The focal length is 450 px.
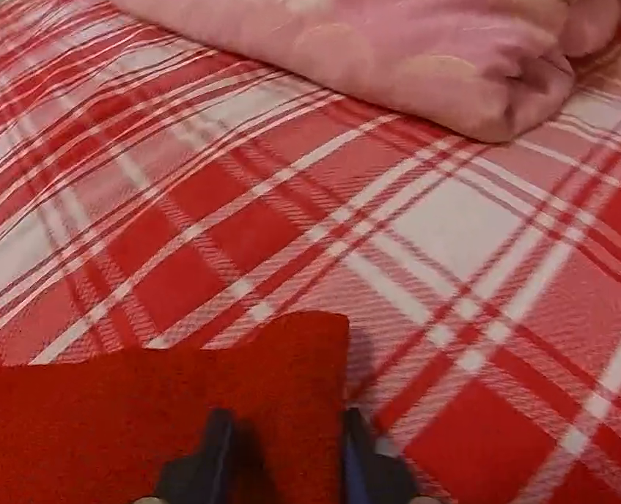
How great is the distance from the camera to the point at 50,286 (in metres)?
0.19

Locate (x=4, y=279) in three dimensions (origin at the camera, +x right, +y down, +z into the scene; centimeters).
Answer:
(-16.2, 1.0, 20.2)

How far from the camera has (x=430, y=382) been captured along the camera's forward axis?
13.9cm

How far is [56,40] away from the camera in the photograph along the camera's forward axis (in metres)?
0.45

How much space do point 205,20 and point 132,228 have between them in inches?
8.28

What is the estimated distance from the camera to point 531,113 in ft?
0.73

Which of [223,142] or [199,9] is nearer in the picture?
[223,142]

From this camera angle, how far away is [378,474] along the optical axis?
8.7 cm

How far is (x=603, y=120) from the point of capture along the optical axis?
0.23m

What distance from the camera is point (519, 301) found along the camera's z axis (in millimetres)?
155

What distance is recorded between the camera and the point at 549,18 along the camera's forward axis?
207 millimetres

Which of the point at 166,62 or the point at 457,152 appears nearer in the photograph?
the point at 457,152

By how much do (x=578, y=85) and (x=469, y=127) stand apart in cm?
12.3

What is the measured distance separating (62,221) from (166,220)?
7.0cm

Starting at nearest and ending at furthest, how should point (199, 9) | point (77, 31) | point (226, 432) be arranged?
point (226, 432) → point (199, 9) → point (77, 31)

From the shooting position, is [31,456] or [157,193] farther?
[157,193]

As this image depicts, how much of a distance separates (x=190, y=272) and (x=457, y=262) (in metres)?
0.11

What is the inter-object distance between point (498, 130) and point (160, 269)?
175 millimetres

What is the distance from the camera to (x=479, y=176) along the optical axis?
0.20 m

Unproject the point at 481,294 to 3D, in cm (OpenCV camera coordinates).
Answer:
(6.3, 1.4, 15.8)

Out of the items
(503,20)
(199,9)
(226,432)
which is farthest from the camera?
(199,9)

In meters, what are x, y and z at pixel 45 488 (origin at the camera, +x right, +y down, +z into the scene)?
(-0.088, 0.077, 0.117)

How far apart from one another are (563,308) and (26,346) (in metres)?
0.22
